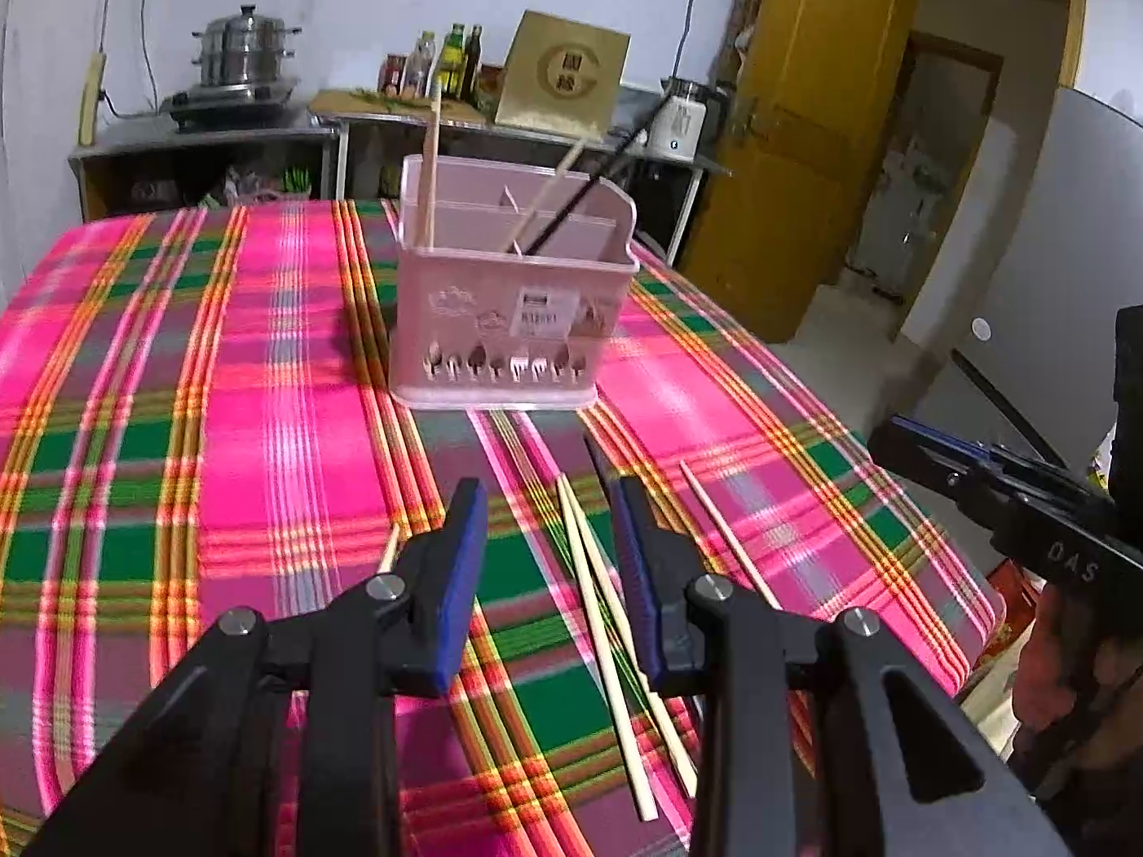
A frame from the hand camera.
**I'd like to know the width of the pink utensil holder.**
Approx. 13.9 centimetres.

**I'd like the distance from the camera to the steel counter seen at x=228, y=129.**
Approx. 89.1 centimetres.

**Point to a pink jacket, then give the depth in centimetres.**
This image doesn't seem to have a pink jacket in it.

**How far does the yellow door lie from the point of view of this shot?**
Approx. 136.6 centimetres.

